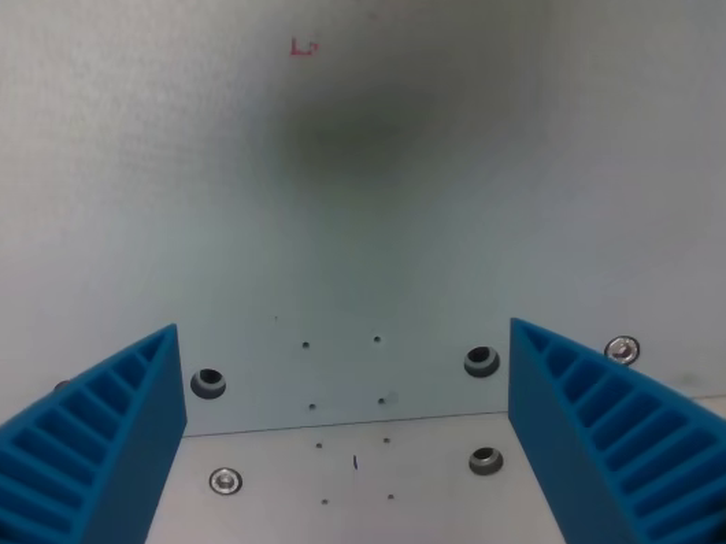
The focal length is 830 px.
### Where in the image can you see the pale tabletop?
(100, 151)

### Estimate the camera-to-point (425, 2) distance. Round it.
29 centimeters

